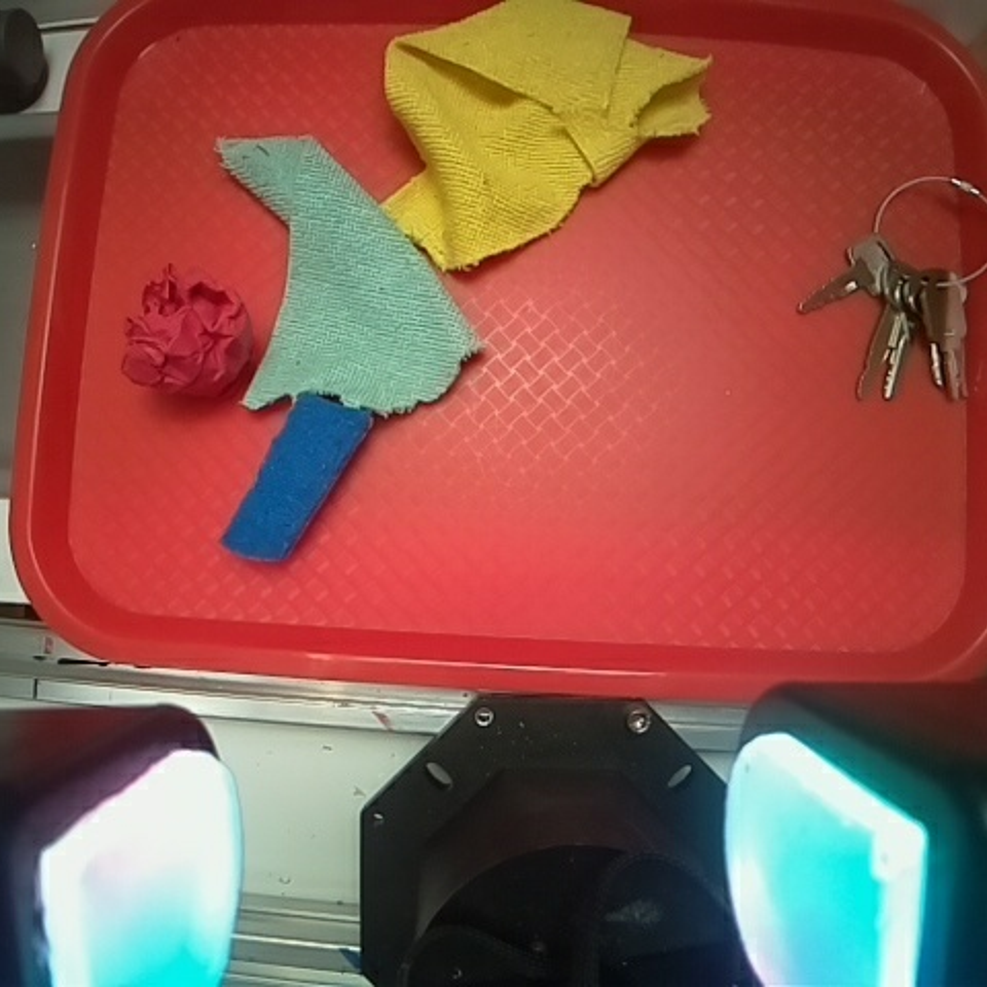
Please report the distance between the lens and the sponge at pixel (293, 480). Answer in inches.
10.4 in

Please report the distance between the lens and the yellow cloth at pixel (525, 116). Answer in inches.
10.8 in

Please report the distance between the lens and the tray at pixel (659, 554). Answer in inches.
10.9 in

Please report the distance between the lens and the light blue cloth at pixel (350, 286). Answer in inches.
11.1 in

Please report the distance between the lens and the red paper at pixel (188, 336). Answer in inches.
10.0 in

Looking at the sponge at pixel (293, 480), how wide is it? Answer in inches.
1.1 in

